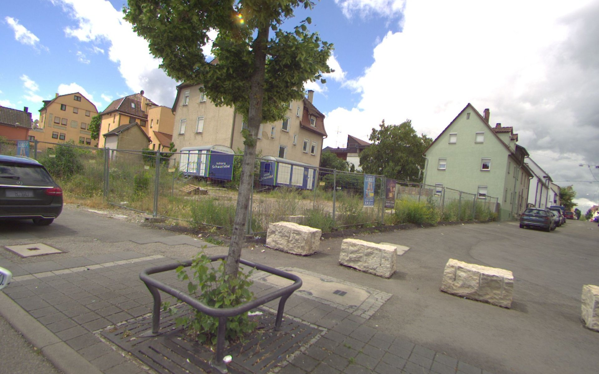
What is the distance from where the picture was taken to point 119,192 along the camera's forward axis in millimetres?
12904

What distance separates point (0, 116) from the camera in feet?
164

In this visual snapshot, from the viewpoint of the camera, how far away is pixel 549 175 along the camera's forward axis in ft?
183

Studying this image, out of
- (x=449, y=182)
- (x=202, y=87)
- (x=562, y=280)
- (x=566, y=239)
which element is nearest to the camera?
(x=202, y=87)

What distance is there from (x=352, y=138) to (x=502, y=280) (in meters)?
61.3

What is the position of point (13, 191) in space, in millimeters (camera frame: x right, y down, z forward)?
(-5414, -74, 5803)

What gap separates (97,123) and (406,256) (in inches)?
2969

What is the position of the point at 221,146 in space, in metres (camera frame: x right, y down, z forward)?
(-6.11, -3.63, 23.51)

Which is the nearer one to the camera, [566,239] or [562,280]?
[562,280]

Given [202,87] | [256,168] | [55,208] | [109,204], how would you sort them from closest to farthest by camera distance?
1. [256,168]
2. [202,87]
3. [55,208]
4. [109,204]

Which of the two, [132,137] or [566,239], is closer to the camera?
[566,239]

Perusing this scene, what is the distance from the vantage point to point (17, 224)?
22.3 feet

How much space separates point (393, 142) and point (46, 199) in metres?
41.6

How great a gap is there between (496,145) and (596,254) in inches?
670

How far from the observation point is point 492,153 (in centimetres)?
2864

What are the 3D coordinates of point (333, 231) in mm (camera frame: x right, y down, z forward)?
(1050, 1096, 9843)

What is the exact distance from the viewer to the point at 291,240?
22.2 feet

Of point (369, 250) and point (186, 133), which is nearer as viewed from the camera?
point (369, 250)

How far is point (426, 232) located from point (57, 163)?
1708 centimetres

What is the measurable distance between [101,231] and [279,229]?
4.04m

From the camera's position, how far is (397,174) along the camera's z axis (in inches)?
1724

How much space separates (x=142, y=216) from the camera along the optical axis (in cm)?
963

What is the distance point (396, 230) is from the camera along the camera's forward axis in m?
12.1
